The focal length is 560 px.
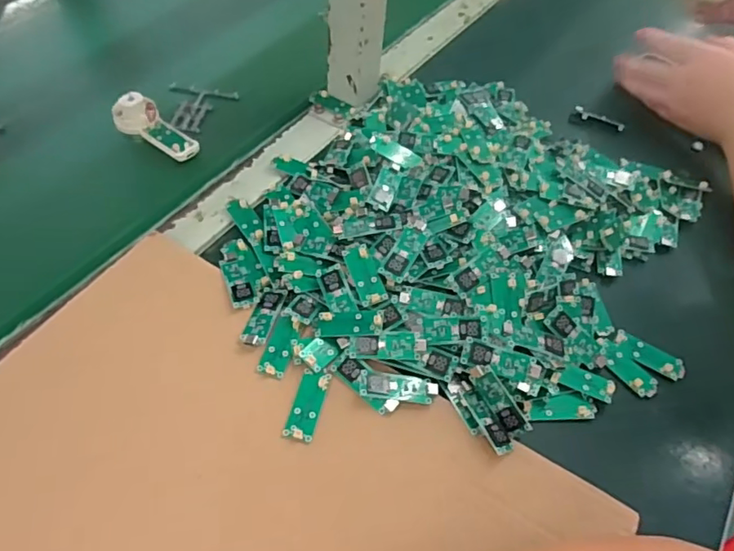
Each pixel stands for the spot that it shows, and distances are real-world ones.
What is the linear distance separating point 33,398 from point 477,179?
35.3cm

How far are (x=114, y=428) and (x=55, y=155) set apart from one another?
0.930ft

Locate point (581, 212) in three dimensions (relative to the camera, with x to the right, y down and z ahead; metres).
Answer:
(0.175, -0.051, 0.454)

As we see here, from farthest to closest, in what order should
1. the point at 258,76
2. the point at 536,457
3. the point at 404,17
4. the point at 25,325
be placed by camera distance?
the point at 404,17, the point at 258,76, the point at 25,325, the point at 536,457

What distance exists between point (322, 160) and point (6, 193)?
26.9cm

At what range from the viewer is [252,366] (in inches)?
14.86

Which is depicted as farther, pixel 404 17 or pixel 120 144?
pixel 404 17

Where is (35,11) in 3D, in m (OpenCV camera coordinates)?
(-0.403, -0.321, 0.680)

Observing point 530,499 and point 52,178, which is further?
point 52,178

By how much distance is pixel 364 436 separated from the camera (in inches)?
14.08

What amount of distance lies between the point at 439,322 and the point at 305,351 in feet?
0.310

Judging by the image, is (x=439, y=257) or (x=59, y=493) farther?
(x=439, y=257)

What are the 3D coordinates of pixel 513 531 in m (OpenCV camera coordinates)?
(0.088, 0.153, 0.334)

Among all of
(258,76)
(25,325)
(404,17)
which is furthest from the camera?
(404,17)

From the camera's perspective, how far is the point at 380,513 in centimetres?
33.7

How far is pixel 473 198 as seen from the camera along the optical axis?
0.447 meters

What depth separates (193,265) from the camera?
1.383ft

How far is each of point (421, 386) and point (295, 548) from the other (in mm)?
125

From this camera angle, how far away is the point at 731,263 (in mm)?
476

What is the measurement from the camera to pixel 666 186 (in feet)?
1.698

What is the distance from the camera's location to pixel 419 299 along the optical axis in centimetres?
40.3

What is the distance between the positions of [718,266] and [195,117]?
48.9cm

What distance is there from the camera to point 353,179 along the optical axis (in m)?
0.464
